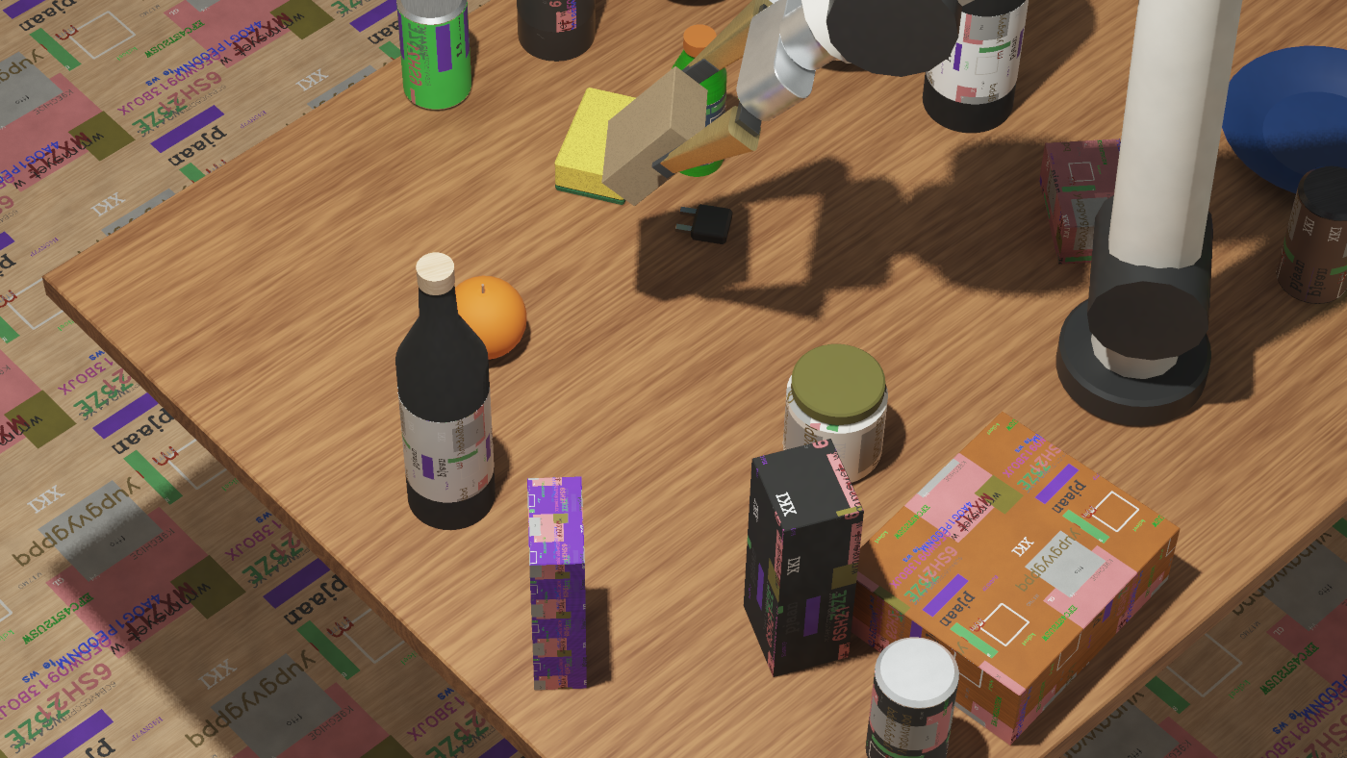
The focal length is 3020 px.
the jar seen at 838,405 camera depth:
2.56 m
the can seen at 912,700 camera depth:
2.34 m
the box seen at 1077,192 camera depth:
2.78 m
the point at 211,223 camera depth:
2.81 m
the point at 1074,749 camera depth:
3.40 m
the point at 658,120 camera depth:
2.53 m
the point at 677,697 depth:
2.49 m
